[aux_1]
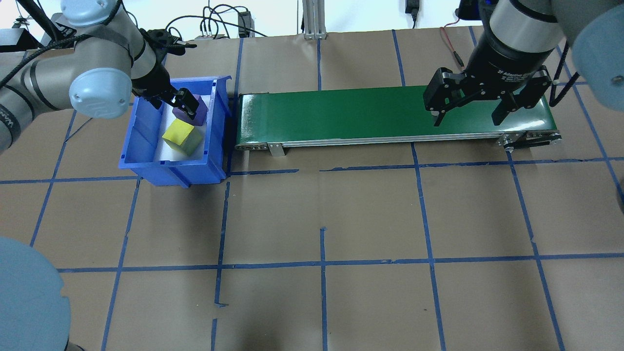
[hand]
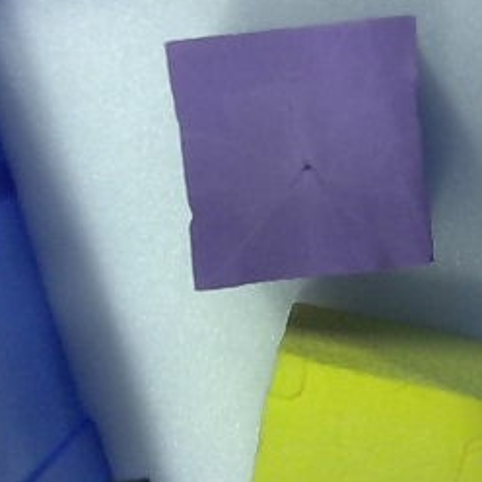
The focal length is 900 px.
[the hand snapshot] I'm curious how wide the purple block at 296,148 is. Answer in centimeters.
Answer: 5.5
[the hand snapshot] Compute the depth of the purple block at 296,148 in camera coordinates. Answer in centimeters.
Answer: 20.8
